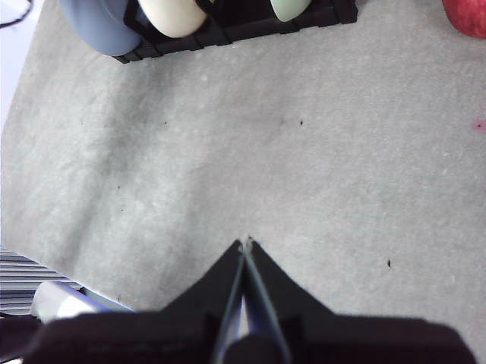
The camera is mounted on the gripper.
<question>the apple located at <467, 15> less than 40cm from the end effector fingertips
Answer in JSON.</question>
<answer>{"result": true}</answer>
